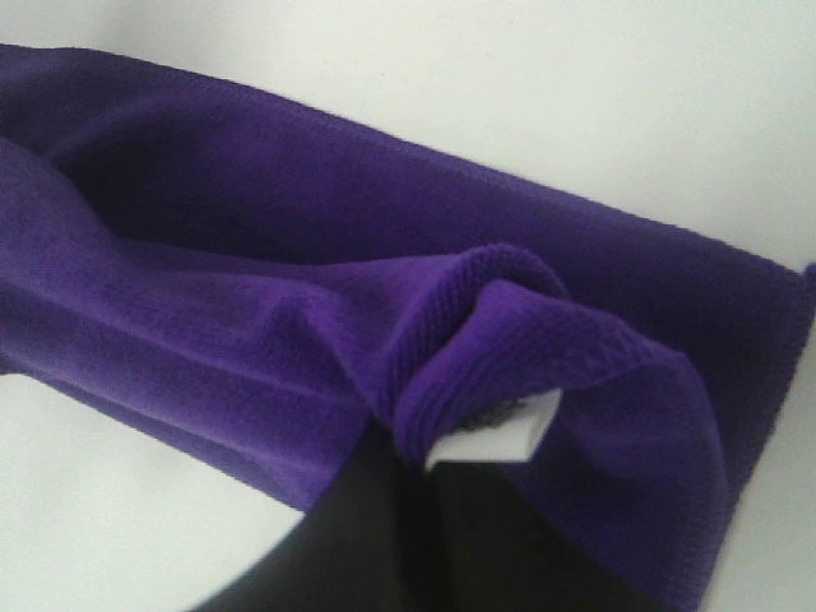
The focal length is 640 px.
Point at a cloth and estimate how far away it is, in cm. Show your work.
Pixel: (185, 245)
Edge pixels: (299, 506), (418, 146)
Span in pixels = sqrt((418 - 299)^2 + (506 - 146)^2) = 379 px
Real span: about 12.0 cm
Distance from the camera = focal length * real span / span in pixels = 640 * 12.0 / 379 = 20.3 cm
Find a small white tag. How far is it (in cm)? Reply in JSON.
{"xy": [472, 446], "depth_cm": 9.8}
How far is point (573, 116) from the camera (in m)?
0.20
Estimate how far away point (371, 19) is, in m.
0.22
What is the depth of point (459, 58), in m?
0.21
